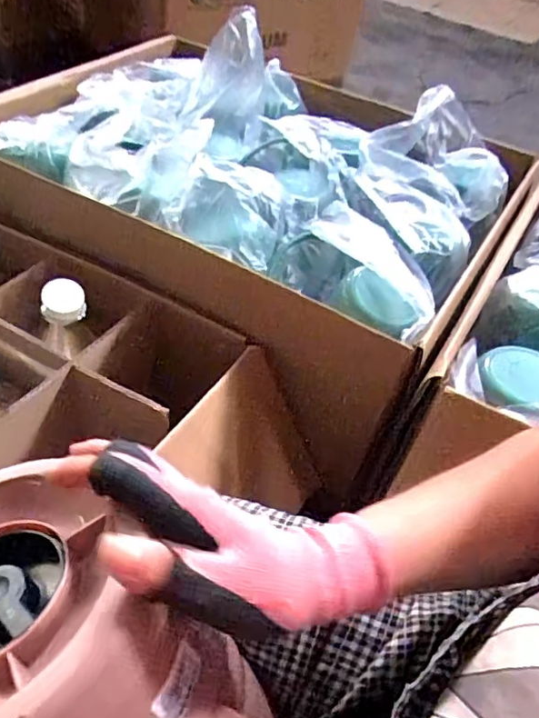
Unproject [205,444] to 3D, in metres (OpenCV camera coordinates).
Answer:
(-0.068, 0.092, 0.580)

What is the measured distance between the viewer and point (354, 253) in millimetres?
659

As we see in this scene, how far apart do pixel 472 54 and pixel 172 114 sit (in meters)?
1.82

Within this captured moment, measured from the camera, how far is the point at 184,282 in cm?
65.9

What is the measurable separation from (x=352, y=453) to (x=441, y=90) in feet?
1.56

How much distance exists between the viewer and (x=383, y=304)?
61.7 cm

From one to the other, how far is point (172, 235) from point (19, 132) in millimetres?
345

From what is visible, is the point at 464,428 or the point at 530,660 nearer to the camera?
the point at 530,660

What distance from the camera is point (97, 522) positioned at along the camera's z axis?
0.827 ft

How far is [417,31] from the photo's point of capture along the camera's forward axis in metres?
2.53

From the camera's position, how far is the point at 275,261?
2.395ft

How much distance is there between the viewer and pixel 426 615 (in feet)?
1.15

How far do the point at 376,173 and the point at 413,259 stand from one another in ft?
0.49

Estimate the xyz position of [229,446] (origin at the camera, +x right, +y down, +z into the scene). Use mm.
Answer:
(-44, 97, 596)

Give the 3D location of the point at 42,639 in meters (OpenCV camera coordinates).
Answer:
(-0.094, 0.116, 0.213)

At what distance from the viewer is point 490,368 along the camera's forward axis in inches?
22.84

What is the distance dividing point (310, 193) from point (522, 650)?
2.084 feet

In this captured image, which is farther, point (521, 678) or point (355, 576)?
point (355, 576)

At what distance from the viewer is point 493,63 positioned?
2408 mm

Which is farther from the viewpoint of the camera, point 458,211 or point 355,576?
point 458,211

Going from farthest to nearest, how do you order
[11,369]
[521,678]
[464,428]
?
[11,369] > [464,428] > [521,678]

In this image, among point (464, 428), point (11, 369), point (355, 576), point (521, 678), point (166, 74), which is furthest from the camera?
point (166, 74)

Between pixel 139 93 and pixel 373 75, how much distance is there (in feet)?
5.37
